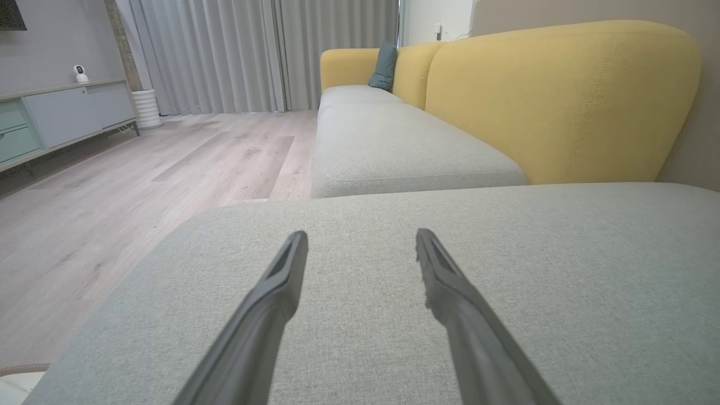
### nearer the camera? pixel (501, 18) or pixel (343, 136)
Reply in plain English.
Pixel (343, 136) is closer.

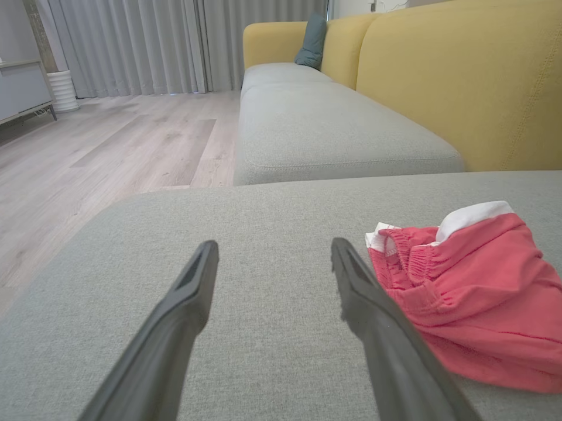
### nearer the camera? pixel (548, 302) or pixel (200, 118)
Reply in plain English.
Pixel (548, 302) is closer.

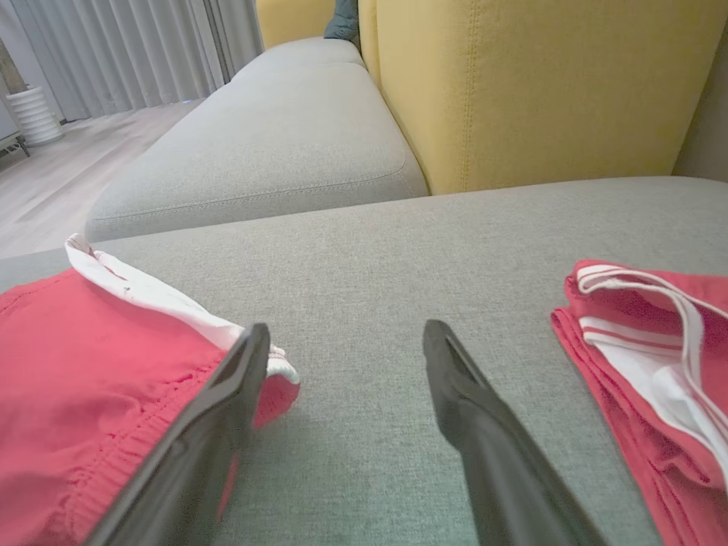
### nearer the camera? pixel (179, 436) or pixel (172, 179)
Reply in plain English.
Pixel (179, 436) is closer.

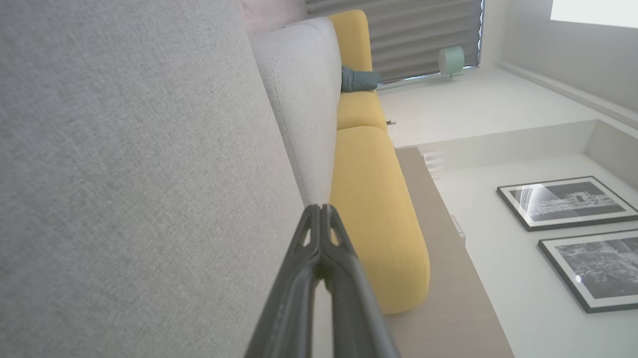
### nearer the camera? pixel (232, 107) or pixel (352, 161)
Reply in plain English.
Pixel (232, 107) is closer.

